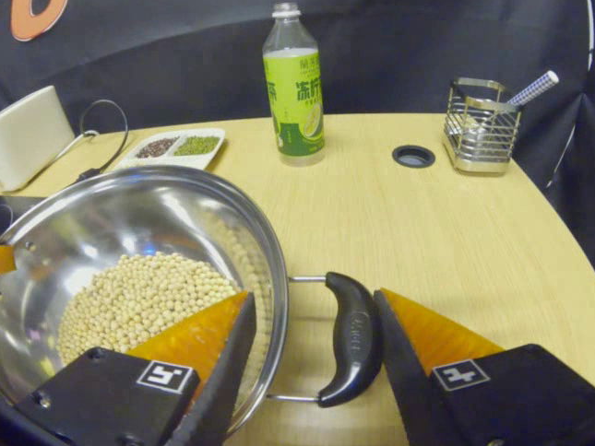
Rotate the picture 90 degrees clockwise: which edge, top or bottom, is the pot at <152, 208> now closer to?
top
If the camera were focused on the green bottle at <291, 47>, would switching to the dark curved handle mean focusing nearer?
yes
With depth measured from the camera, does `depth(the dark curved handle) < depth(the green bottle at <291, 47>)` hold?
yes
